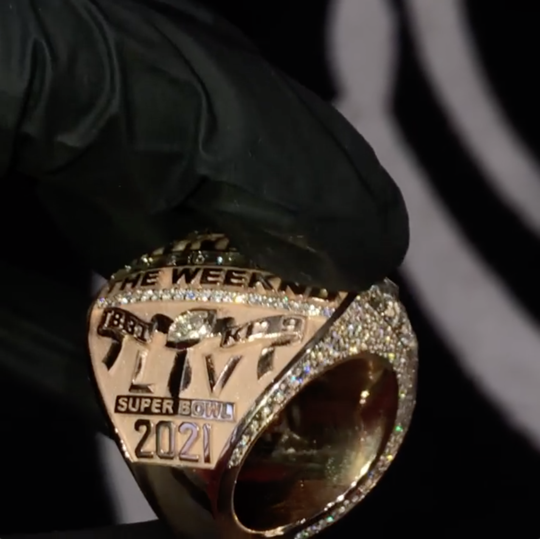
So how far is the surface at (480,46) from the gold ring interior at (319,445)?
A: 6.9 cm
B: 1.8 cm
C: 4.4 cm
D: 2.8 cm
A: 6.9 cm

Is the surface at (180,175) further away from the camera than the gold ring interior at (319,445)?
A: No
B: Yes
A: No

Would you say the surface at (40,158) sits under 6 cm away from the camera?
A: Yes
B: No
B: No

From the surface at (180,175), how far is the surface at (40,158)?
1.1 cm.

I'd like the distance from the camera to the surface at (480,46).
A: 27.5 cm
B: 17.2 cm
B: 17.2 cm

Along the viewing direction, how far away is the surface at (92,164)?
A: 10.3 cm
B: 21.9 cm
A: 10.3 cm

